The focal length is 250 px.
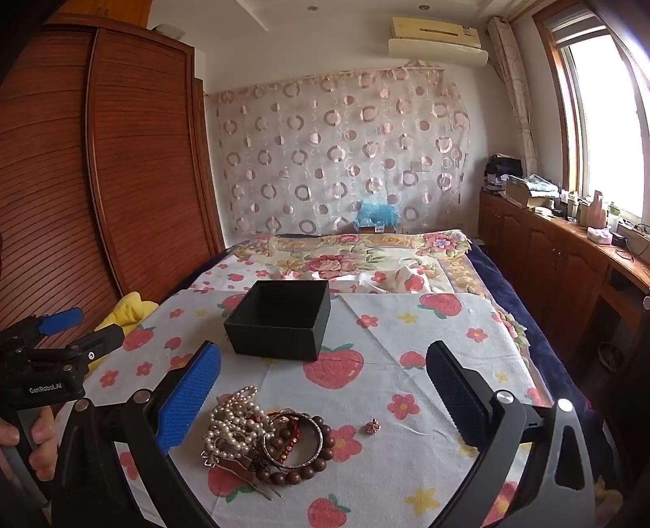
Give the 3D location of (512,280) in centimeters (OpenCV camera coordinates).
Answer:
(136.0, 4.0, 143.4)

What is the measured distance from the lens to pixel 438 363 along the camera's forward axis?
91 millimetres

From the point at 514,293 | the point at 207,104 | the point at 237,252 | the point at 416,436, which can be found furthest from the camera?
the point at 207,104

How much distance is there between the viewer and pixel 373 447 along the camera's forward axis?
20.1 centimetres

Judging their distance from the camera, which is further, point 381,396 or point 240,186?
point 240,186

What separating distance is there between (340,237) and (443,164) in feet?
3.90

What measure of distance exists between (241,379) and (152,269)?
940 millimetres

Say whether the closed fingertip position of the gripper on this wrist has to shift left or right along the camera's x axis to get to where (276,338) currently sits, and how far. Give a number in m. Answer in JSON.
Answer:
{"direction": "left", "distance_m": 0.063}

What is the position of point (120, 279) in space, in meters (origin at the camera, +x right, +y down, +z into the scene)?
(-0.804, 0.019, 0.753)

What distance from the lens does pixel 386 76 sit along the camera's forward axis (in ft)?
5.14

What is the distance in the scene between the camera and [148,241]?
919mm

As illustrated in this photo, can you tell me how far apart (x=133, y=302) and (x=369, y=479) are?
0.74m

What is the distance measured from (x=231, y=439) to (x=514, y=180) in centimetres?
197.5

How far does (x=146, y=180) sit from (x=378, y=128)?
1763 millimetres

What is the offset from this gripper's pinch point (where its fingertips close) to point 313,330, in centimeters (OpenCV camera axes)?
(-1.4, 3.1, 16.9)

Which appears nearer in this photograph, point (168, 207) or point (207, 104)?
point (168, 207)

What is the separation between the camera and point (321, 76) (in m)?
1.65

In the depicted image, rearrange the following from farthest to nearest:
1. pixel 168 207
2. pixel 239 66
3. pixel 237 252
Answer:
pixel 239 66
pixel 237 252
pixel 168 207

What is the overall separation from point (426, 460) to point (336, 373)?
6.29 inches

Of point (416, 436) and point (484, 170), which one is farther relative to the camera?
point (484, 170)

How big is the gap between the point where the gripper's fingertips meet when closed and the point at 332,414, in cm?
16.6

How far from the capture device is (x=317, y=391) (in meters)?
0.28

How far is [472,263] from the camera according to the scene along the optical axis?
43.36 inches

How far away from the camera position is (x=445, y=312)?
38.3 cm

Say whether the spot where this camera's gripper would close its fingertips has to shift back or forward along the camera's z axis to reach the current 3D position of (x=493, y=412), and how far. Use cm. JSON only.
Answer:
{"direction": "back", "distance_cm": 7.4}

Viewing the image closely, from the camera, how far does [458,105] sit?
1553mm

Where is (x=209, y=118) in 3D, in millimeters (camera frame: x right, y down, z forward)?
(-1107, -1514, 1899)
